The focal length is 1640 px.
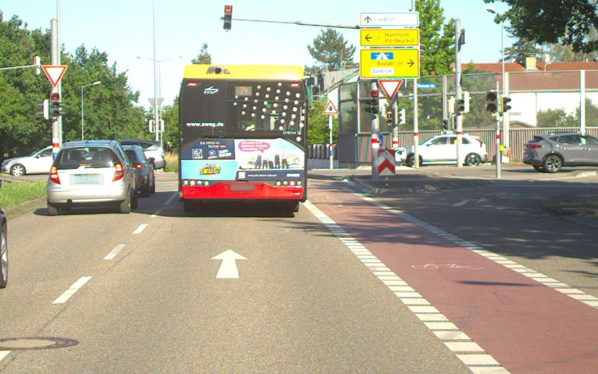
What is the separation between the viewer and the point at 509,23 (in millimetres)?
36734

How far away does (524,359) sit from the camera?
1174cm

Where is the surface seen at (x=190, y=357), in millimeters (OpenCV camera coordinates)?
(-769, 1205, 11661)

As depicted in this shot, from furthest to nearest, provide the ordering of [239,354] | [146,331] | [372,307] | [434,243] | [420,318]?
[434,243], [372,307], [420,318], [146,331], [239,354]

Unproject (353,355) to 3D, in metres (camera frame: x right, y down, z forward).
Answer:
(0.39, 1.21, 11.85)

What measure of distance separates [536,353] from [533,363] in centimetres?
61

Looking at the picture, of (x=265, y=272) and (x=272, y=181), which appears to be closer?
(x=265, y=272)

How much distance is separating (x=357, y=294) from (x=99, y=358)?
5650 millimetres

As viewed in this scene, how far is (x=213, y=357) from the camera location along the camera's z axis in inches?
460

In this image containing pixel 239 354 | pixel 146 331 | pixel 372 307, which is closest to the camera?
pixel 239 354

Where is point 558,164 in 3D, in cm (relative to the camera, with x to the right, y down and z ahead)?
(985, -85, 6229)

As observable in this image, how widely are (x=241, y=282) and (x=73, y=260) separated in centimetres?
414

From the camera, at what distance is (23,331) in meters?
13.3

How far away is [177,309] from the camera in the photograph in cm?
1506

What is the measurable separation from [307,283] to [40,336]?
18.1ft

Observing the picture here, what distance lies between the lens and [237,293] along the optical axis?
661 inches

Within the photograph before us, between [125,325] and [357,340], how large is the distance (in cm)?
205

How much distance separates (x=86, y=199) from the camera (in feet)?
114

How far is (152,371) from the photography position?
433 inches

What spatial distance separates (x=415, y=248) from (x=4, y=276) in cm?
906

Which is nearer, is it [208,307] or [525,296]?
[208,307]

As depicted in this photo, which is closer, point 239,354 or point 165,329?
point 239,354

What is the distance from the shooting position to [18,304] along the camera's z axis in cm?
1548
